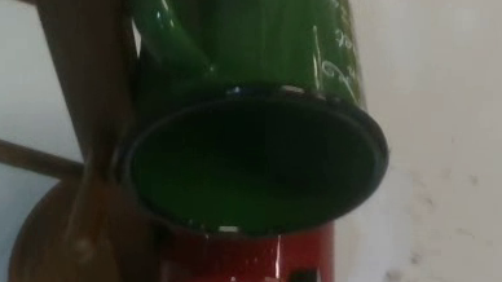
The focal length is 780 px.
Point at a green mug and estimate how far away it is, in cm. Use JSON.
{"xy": [256, 100], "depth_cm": 23.3}
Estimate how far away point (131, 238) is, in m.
0.372
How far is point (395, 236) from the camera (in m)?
0.508
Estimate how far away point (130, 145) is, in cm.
24.6
